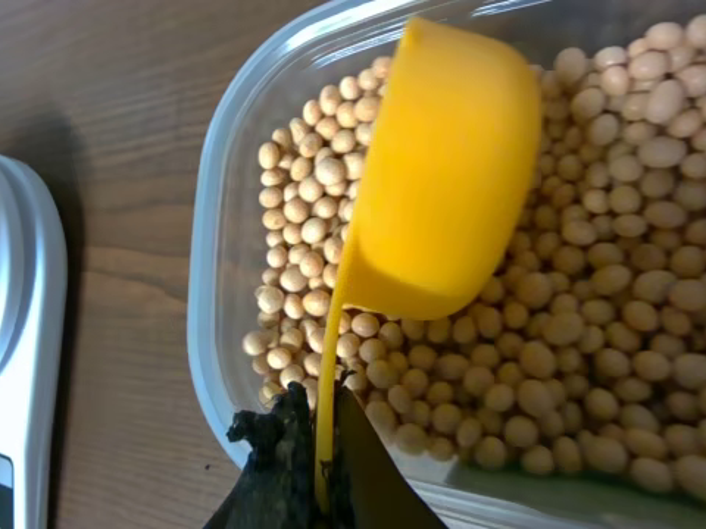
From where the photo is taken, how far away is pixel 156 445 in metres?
0.21

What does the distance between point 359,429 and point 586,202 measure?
0.251 ft

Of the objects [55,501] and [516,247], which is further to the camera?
[55,501]

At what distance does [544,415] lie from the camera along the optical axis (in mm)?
103

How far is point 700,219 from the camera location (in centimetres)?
10.4

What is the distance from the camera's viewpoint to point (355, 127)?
0.395 ft

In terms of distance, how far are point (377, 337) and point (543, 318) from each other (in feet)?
0.12

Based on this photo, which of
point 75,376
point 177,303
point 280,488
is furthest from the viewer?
point 75,376

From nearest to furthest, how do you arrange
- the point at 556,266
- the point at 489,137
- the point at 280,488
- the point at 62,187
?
1. the point at 280,488
2. the point at 489,137
3. the point at 556,266
4. the point at 62,187

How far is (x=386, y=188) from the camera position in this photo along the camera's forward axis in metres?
0.09

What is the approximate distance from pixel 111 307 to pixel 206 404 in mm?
149

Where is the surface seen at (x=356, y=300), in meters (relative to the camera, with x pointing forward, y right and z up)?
(0.102, 0.000, -0.008)

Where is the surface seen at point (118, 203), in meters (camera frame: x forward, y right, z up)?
(0.238, -0.123, 0.032)

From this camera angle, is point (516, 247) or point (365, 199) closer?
point (365, 199)

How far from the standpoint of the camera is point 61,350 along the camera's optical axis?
0.24 metres

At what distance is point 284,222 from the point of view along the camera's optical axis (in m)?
0.13

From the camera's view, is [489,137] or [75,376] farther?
[75,376]

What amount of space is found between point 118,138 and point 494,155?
8.70 inches

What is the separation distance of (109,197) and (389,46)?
18.7 cm

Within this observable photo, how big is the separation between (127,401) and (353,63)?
189 mm

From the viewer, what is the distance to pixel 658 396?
0.10m

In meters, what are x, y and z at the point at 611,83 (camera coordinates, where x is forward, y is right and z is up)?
(0.108, 0.055, 0.039)

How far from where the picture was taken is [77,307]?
24.2 centimetres
